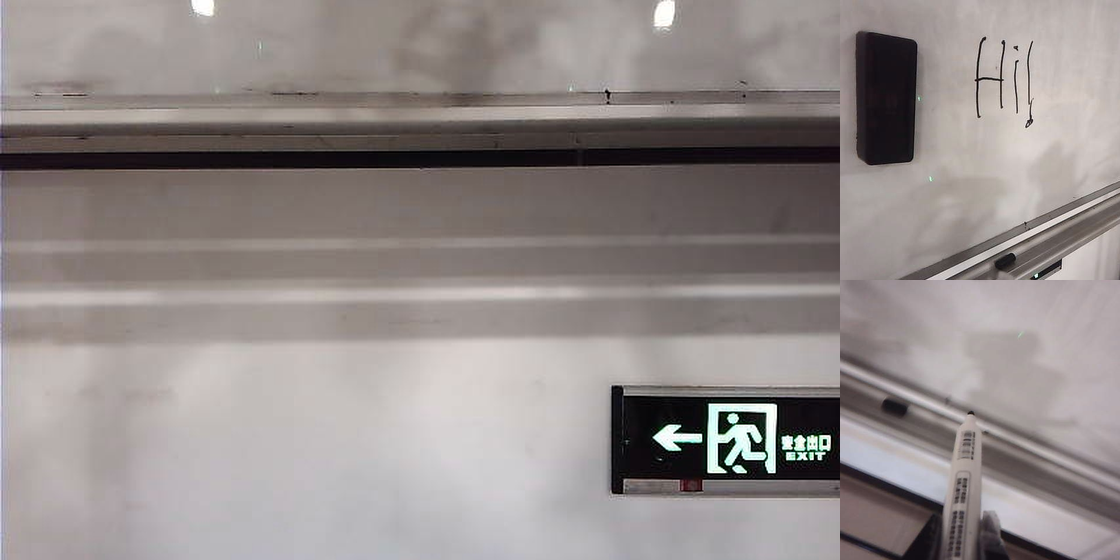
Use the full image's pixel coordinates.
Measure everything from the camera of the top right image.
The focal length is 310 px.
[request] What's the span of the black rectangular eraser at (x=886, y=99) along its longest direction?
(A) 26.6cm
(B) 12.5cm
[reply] (B) 12.5cm
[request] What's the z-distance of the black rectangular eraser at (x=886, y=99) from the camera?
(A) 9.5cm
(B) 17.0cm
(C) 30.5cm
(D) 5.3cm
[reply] (C) 30.5cm
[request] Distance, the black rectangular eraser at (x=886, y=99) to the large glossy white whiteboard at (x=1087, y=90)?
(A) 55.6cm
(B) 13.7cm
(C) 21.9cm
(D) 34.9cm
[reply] (D) 34.9cm
